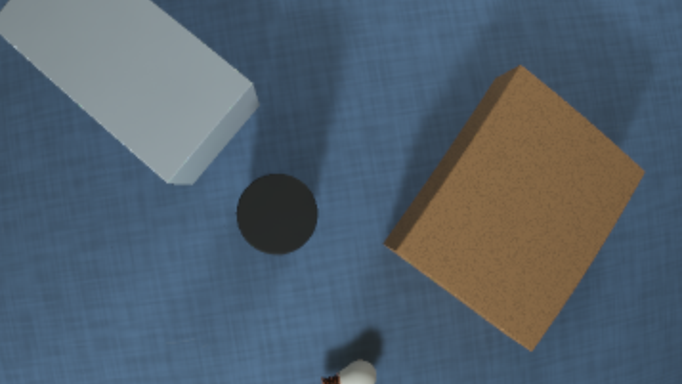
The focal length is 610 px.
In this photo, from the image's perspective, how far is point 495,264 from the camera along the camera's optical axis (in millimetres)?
420

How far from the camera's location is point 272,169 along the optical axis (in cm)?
46.3

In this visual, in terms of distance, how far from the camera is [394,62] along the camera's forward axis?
1.545ft

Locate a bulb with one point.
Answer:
(352, 377)

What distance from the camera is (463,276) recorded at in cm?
41.8

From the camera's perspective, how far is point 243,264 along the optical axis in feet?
1.512

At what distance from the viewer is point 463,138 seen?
17.67 inches

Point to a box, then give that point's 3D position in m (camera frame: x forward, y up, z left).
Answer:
(127, 64), at (0.355, 0.080, 0.131)

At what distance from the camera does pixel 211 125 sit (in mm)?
360

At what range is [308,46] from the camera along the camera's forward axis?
0.465 metres

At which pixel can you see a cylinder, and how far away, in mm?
(277,214), 385 mm
